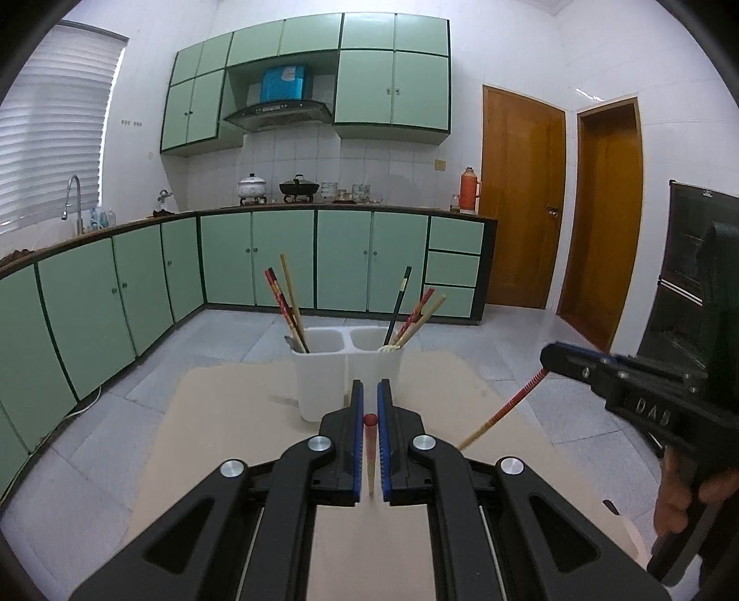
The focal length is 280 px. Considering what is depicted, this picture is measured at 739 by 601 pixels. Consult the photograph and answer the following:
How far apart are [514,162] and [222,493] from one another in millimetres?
2657

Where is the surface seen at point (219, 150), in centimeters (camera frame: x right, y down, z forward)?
(-135.8, -148.4, 198.7)

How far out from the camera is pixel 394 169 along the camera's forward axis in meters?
2.063

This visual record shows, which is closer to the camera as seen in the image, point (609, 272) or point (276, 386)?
point (276, 386)

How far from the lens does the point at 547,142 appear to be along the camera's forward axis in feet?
6.002

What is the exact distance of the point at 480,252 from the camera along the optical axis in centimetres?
176.5

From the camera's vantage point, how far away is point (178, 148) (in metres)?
1.639

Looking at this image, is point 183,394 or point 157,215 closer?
point 183,394

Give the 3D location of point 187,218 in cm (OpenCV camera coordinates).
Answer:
(-129.3, -67.9, 163.1)

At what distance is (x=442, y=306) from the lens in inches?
75.91

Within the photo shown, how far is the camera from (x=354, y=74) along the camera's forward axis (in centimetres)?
141.0

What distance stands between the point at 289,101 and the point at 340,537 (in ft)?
7.128

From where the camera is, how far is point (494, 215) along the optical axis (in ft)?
7.056

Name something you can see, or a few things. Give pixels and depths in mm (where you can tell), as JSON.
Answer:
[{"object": "dark cabinet", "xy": [693, 278]}, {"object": "white two-compartment utensil holder", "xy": [324, 384], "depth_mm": 363}, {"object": "beige table", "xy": [222, 416], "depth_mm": 374}, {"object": "red-and-tan chopstick", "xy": [371, 444]}]

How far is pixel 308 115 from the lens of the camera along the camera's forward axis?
5.562ft

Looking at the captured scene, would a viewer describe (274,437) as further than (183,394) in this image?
No

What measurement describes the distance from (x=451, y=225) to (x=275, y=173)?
1.517 metres

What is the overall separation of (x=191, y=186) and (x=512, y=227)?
300.5 centimetres
